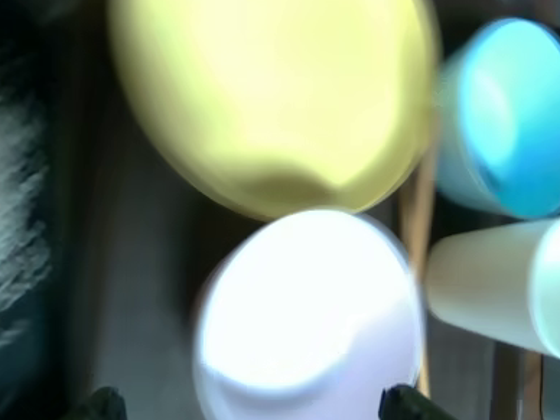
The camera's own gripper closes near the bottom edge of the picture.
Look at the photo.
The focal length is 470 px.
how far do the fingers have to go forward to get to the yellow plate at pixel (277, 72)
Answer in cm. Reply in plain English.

The yellow plate is 20.3 centimeters ahead.

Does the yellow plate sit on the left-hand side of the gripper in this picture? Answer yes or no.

no

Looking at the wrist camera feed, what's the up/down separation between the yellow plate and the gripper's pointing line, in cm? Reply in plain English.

Estimate: 4.4 centimeters up.

